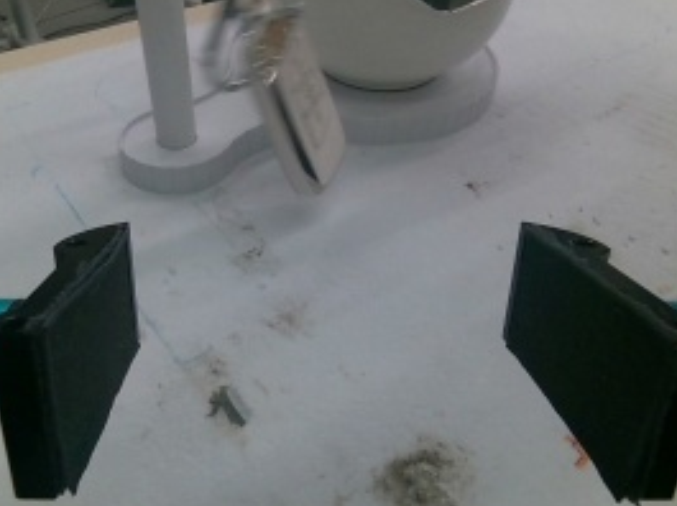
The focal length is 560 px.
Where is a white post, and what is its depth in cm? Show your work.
Pixel: (169, 113)
Edges: (145, 49), (185, 43)
Span in pixels = sqrt((185 - 145)^2 + (49 - 43)^2) = 40 px
Physical span: about 1.8 cm
Depth = focal length * physical span / span in pixels = 560 * 1.8 / 40 = 25.2 cm
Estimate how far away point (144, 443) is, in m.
0.178
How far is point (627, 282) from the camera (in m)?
0.082
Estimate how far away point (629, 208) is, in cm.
26.7
